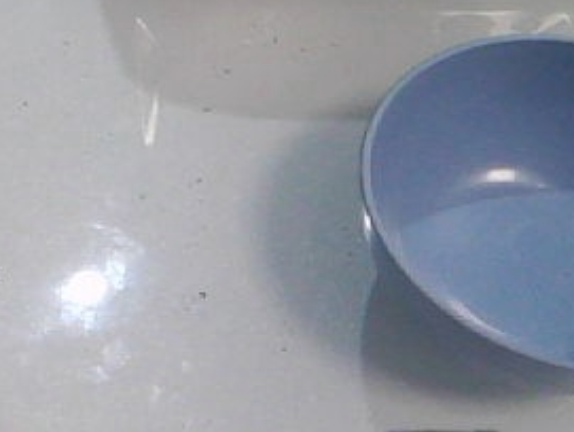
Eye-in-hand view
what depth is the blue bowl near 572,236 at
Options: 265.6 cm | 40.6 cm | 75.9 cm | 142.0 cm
40.6 cm

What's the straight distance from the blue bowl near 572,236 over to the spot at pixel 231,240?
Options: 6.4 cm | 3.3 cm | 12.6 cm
12.6 cm

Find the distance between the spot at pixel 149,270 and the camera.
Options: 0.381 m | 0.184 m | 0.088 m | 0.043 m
0.381 m

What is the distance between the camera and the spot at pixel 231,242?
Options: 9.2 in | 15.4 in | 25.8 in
15.4 in

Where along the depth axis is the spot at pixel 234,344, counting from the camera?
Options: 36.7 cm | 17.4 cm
36.7 cm

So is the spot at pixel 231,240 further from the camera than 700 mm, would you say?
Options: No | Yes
No

